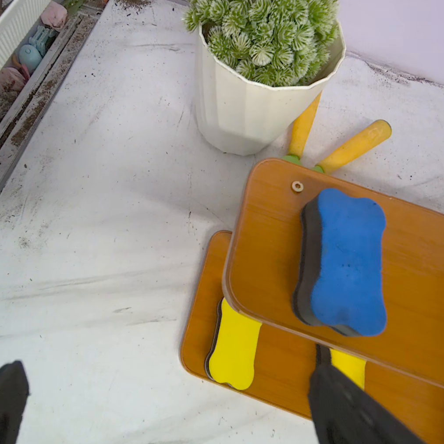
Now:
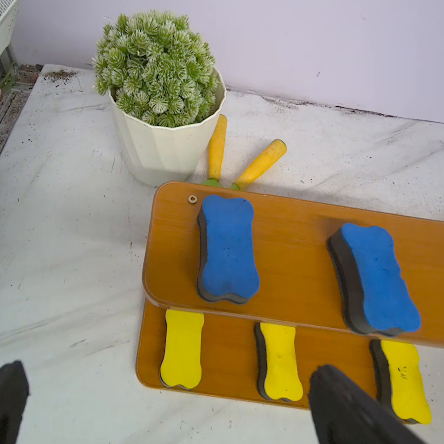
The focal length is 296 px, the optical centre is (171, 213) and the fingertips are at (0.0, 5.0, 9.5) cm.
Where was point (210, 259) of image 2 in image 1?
[323, 275]
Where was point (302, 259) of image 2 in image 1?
[432, 293]
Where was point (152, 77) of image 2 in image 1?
[262, 16]
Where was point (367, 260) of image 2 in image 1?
out of view
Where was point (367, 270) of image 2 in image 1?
out of view
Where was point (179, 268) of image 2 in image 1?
[271, 272]
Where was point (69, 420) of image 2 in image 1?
[104, 388]
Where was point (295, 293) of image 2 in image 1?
[417, 335]
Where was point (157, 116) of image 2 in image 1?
[254, 69]
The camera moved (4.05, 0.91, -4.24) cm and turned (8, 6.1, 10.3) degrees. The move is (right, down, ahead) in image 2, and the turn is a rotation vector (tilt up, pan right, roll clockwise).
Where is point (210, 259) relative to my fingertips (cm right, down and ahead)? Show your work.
Match in image 1: (323, 275)
Lens distortion: small
Corrected for the turn = (323, 275) rotated by (-8, -6.1, -10.3) degrees = (301, 290)
Shift in x = 301 - 210 = 91 px
Pixels from centre = 301 - 171 = 130 px
Depth = (focal length * move right - pixels from centre * move ahead) / shift = (296 * 4.05 - 130 * (-4.24)) / 91 = (1198.8 - (-551.2)) / 91 = 1750 / 91 = 19.2 cm
Right of the camera ≈ 2.5 cm
Down from the camera ≈ 2.8 cm
From the fingertips = (right, down, depth) - fingertips = (2.5, 2.8, 19.2) - (0.0, 5.0, 9.5) = (2.5, -2.2, 9.7) cm
If I closed now, would that point be between the fingertips? no
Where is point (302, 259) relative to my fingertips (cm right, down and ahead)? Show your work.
Match in image 1: (432, 293)
Lens distortion: small
Corrected for the turn = (432, 293) rotated by (-8, -6.1, -10.3) degrees = (401, 286)
Shift in x = 401 - 302 = 99 px
Pixels from centre = 401 - 171 = 230 px
Depth = (focal length * move right - pixels from centre * move ahead) / shift = (296 * 4.05 - 230 * (-4.24)) / 99 = (1198.8 - (-975.2)) / 99 = 2174 / 99 = 22.0 cm
Right of the camera ≈ 9.7 cm
Down from the camera ≈ 3.2 cm
From the fingertips = (right, down, depth) - fingertips = (9.7, 3.2, 22.0) - (0.0, 5.0, 9.5) = (9.7, -1.8, 12.5) cm
If I closed now, would that point be between the fingertips? no
